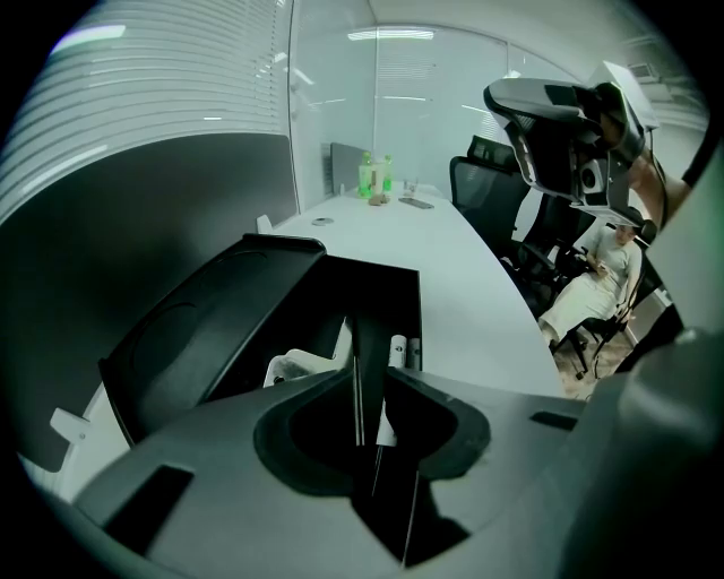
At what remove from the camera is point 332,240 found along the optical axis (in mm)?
385

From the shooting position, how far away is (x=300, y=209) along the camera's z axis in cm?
54.3

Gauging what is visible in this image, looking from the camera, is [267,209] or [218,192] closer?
[218,192]

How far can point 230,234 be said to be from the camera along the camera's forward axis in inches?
11.52

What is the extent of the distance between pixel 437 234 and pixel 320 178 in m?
0.540

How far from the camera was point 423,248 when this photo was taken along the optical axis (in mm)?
371

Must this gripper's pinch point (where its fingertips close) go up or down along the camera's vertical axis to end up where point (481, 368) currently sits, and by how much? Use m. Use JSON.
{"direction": "down", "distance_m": 0.039}

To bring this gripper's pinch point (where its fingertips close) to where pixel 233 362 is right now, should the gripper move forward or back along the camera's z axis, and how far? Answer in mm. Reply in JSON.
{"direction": "back", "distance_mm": 19}

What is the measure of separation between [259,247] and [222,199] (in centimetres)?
18.3

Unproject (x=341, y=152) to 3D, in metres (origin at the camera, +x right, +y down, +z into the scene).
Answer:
(-0.110, -0.641, 0.689)

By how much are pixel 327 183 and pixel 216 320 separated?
77.5cm

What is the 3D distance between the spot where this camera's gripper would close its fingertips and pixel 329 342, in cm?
9.6

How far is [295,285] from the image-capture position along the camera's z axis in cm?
15.4

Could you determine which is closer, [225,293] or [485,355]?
[225,293]

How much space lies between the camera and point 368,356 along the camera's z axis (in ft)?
0.573

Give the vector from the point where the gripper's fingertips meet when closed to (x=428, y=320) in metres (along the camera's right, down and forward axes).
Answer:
(0.076, -0.008, 0.102)

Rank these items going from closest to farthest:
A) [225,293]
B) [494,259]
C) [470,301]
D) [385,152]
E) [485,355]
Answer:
[225,293]
[485,355]
[470,301]
[494,259]
[385,152]

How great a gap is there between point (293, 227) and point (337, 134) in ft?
2.097

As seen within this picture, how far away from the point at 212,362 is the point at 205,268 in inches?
5.64

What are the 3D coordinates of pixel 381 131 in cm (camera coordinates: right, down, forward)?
(16.1, -140.9, 123.6)

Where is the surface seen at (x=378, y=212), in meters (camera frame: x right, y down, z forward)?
(0.051, -0.265, 0.581)

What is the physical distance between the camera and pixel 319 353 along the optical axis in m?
0.179

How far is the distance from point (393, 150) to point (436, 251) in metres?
1.524

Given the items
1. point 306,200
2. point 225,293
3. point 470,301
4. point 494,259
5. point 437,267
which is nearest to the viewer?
point 225,293

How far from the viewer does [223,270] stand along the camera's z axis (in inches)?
6.48

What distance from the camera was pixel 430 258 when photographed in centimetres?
33.5

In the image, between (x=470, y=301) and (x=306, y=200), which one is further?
(x=306, y=200)
